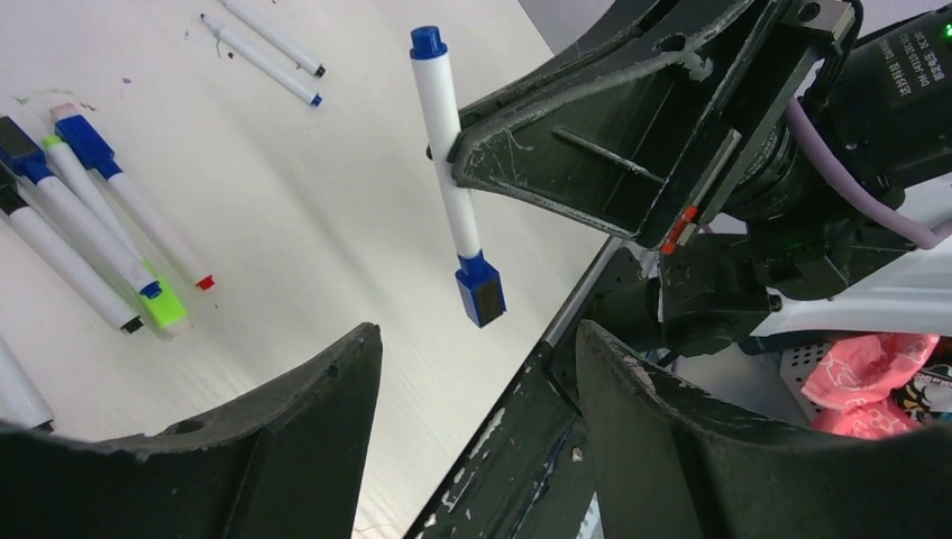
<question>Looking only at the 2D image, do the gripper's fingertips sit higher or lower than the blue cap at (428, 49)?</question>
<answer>In the 2D image, the gripper's fingertips appear lower than the blue cap at (428, 49).</answer>
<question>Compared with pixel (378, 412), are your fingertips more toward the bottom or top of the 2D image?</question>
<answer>The fingertips are nearer the top of the 2D image than pixel (378, 412).</answer>
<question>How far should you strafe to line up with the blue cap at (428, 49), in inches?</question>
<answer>0.5 in left or so.</answer>
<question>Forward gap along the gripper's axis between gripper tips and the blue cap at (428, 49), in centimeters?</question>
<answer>About 3.9 cm, forward only.</answer>
